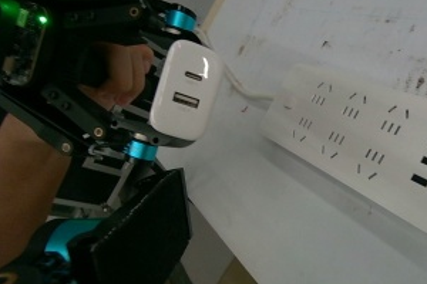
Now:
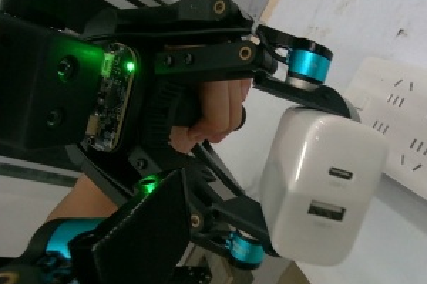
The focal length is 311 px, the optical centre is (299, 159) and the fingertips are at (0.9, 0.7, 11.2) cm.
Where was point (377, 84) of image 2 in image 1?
[304, 86]
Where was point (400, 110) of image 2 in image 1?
[321, 107]
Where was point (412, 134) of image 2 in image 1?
[330, 127]
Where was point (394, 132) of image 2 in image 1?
[317, 126]
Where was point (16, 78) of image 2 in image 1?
out of view
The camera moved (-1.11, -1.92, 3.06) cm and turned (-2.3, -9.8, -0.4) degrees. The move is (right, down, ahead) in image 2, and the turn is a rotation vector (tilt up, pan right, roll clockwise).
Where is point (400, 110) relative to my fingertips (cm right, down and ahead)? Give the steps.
Same point in image 1: (321, 107)
Lens distortion: small
Without the rotation = (321, 107) rotated by (2.3, 9.8, 0.4) degrees = (376, 93)
Parallax in x = 376 − 400 = -24 px
Pixels from centre = 376 − 299 = 77 px
Depth = (focal length × move right − pixels from centre × move ahead) ÷ parallax = (311 × (-1.11) − 77 × 3.06) ÷ (-24) = (-345.21 − 235.62) ÷ (-24) = -580.83 ÷ (-24) = 24.2 cm
Right of the camera = (x − centre x) × depth ÷ focal length = (400 − 299) × 24.2 ÷ 311 = 7.9 cm
Down from the camera = (y − centre y) × depth ÷ focal length = (110 − 159) × 24.2 ÷ 311 = -3.8 cm
From the fingertips = (right, down, depth) − fingertips = (7.9, -3.8, 24.2) − (0.9, 0.7, 11.2) = (7.0, -4.5, 13.0) cm
Between the fingers? no
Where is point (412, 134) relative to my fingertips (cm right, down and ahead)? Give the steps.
Same point in image 1: (330, 127)
Lens distortion: small
Without the rotation = (330, 127) rotated by (2.3, 9.8, 0.4) degrees = (386, 113)
Parallax in x = 386 − 412 = -26 px
Pixels from centre = 386 − 299 = 87 px
Depth = (focal length × move right − pixels from centre × move ahead) ÷ parallax = (311 × (-1.11) − 87 × 3.06) ÷ (-26) = (-345.21 − 266.22) ÷ (-26) = -611.43 ÷ (-26) = 23.5 cm
Right of the camera = (x − centre x) × depth ÷ focal length = (412 − 299) × 23.5 ÷ 311 = 8.5 cm
Down from the camera = (y − centre y) × depth ÷ focal length = (134 − 159) × 23.5 ÷ 311 = -1.9 cm
From the fingertips = (right, down, depth) − fingertips = (8.5, -1.9, 23.5) − (0.9, 0.7, 11.2) = (7.6, -2.6, 12.3) cm
Between the fingers? no
